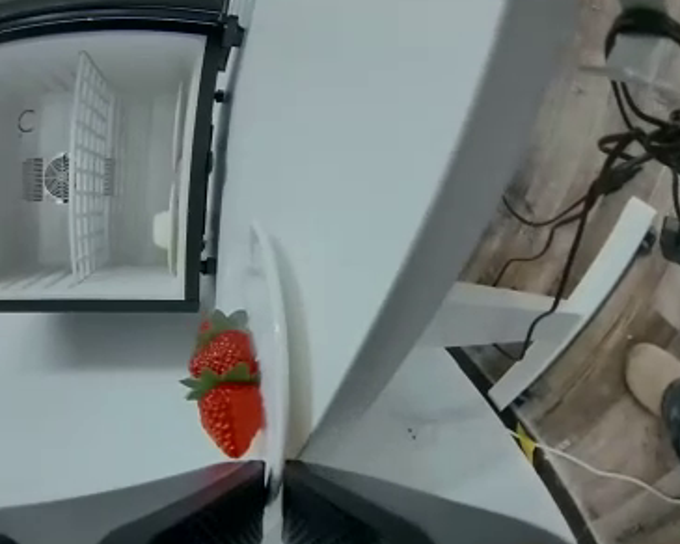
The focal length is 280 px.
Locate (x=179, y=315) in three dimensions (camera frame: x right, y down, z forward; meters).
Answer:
(-0.377, 0.095, 0.590)

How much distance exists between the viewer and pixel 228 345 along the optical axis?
0.129 metres

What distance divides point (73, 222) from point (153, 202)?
0.651 ft

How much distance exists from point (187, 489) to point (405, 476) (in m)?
0.520

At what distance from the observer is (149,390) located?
0.400 metres

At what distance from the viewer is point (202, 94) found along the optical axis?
330 millimetres

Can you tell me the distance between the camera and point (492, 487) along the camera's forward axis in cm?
46.9

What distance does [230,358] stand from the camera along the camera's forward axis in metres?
0.125

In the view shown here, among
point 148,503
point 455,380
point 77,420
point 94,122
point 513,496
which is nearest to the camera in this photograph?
point 148,503

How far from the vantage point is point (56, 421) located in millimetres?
270

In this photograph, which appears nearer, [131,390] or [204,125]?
[204,125]

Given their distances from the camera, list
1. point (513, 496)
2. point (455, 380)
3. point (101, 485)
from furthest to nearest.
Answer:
point (455, 380)
point (513, 496)
point (101, 485)

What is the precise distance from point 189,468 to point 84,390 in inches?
9.85

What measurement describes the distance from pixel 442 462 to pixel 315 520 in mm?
563

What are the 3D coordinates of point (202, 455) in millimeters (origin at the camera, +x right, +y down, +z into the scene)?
(-207, 283, 340)

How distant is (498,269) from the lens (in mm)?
808

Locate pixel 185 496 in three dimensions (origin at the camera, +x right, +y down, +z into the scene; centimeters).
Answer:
(-4.1, 6.2, 5.5)

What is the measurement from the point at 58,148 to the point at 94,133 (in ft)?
0.449

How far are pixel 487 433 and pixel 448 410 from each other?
11.8cm

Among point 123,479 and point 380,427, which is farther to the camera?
point 380,427

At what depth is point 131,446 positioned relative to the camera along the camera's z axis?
0.994 ft

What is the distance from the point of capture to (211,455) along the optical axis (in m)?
0.346

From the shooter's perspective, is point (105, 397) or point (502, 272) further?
point (502, 272)
